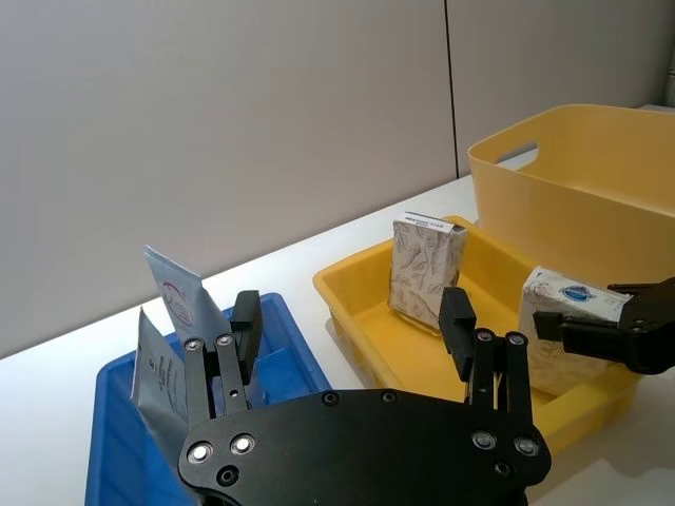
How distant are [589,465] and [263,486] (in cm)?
30.7

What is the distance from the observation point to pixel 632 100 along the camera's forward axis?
823mm

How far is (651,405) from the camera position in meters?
0.34

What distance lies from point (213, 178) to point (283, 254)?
0.15 m

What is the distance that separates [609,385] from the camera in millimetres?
277

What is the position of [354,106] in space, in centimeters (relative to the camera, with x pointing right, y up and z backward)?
(2.6, 20.6, -57.9)

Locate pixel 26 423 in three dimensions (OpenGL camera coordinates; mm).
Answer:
(-314, -172, -417)

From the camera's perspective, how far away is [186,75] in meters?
0.46

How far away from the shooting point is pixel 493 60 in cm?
63.8

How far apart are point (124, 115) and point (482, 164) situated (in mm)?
395

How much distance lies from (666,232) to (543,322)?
0.14 meters

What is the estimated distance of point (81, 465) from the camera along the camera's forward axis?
0.37 meters

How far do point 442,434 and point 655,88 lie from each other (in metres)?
1.03

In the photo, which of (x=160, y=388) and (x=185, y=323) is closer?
(x=160, y=388)

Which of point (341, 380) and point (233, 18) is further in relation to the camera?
point (233, 18)

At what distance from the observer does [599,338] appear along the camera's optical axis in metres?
0.24

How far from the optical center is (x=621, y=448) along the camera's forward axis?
314 millimetres

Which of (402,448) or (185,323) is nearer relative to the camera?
(402,448)

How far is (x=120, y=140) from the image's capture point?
0.46m

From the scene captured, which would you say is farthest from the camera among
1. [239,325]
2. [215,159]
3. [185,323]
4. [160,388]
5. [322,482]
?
[215,159]

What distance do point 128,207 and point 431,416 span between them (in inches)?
18.80

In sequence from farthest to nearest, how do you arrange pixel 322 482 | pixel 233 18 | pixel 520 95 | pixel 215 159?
pixel 520 95 > pixel 215 159 > pixel 233 18 > pixel 322 482

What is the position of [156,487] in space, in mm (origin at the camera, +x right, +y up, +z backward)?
(-149, -194, -341)
